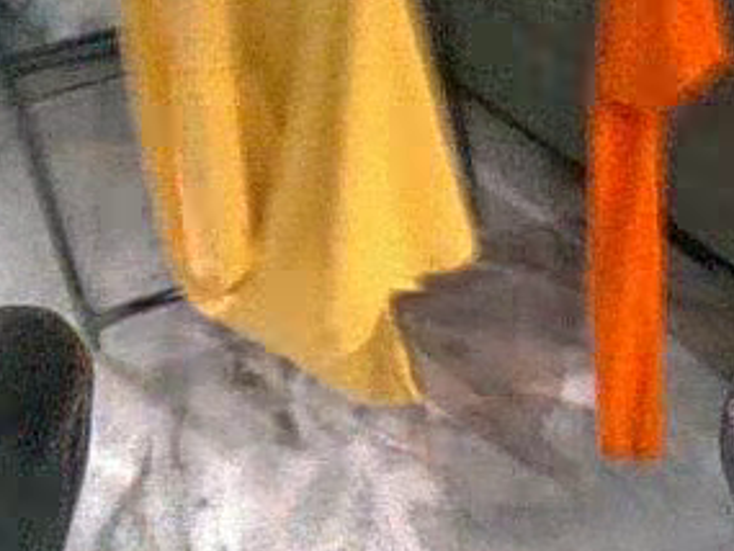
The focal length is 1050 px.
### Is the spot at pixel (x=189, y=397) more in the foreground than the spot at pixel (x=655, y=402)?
No.

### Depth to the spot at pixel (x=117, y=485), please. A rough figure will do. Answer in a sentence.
The spot at pixel (x=117, y=485) sits about 1010 mm away.

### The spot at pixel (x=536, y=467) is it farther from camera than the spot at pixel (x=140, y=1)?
Yes.

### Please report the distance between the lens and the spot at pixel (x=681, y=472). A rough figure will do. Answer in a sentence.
I'd estimate 1016 mm.

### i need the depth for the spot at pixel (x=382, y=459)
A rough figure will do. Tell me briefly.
Around 1035 mm.

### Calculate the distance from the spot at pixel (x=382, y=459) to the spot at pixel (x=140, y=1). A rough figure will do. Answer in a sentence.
My estimate is 503 mm.

